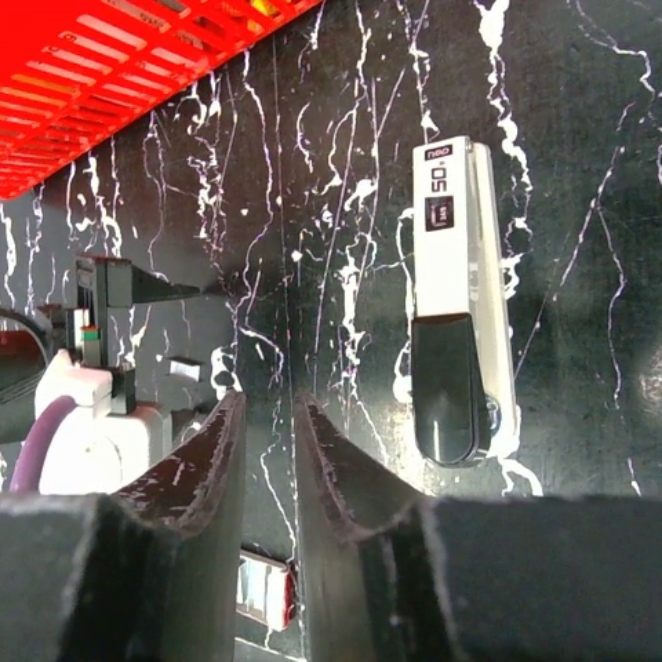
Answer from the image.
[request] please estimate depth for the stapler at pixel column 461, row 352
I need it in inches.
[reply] 8.7 inches
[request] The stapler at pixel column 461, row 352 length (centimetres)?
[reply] 14.2 centimetres
